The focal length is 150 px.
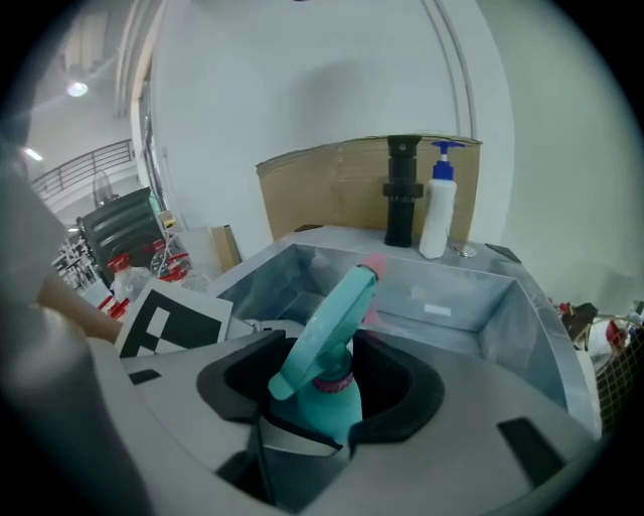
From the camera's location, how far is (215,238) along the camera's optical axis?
2.746 ft

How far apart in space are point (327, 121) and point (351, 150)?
0.361 ft

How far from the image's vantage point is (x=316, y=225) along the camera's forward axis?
16.46 inches

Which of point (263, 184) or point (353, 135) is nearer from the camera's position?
point (353, 135)

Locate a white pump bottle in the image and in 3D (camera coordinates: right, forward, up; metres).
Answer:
(438,208), at (0.162, 0.171, 0.062)

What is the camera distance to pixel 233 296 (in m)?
0.216

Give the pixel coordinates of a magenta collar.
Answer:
(332, 384)

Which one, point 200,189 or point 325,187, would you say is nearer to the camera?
point 325,187

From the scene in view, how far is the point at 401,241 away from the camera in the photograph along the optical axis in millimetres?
246

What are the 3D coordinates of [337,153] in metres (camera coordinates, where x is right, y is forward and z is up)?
(0.045, 0.323, 0.238)

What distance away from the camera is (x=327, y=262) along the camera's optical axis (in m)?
0.298

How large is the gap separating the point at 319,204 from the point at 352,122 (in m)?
0.224

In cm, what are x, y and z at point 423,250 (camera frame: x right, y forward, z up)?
(16.5, 21.4, 0.6)

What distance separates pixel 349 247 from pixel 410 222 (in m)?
0.113

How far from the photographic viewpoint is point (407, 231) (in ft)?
0.772

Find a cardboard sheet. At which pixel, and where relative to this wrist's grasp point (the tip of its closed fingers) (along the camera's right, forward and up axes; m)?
[332, 197], offset (0.043, 0.274, 0.201)

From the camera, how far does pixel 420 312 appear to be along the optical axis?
241mm

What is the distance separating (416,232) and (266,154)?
49.8cm

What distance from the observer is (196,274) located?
23.51 inches

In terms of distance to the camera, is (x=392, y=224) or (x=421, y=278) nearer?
(x=421, y=278)
